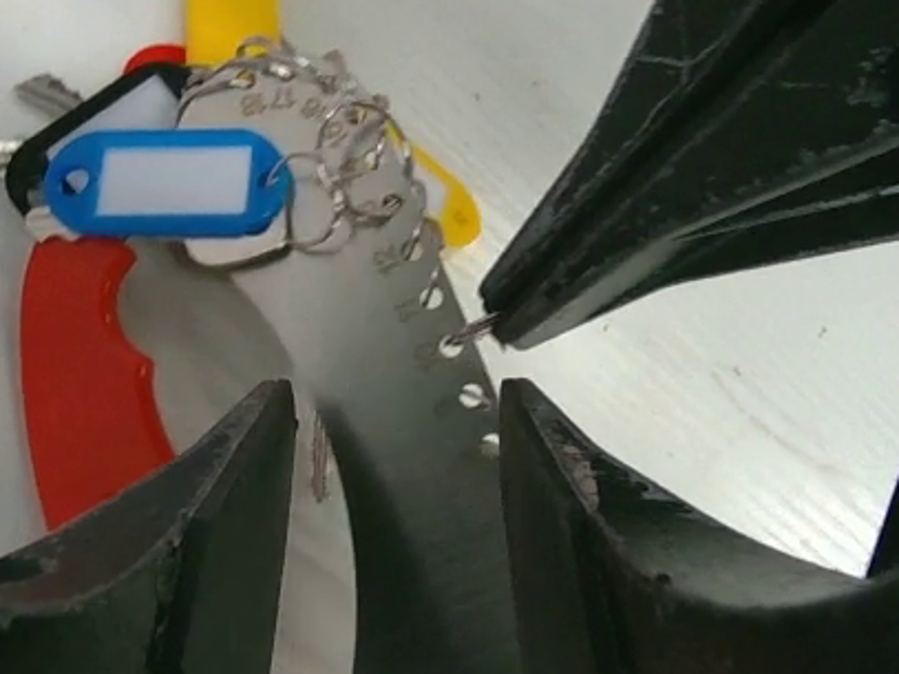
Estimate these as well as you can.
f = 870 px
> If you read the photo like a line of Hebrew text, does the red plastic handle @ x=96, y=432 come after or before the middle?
after
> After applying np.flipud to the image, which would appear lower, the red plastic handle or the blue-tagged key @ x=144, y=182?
the blue-tagged key
